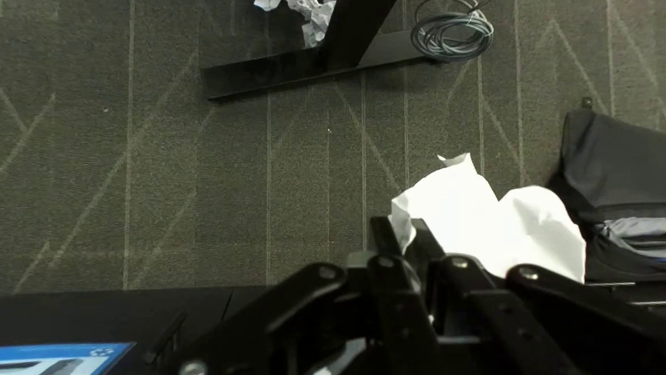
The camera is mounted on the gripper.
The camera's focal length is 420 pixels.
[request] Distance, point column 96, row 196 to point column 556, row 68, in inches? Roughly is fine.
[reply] 46 in.
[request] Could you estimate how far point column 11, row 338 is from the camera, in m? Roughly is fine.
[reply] 0.50 m.
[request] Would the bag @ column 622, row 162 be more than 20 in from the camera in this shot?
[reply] Yep.
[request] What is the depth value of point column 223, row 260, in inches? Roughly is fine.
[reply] 37 in.
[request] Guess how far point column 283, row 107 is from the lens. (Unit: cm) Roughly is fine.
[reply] 97 cm.
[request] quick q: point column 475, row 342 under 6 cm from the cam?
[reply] Nope.
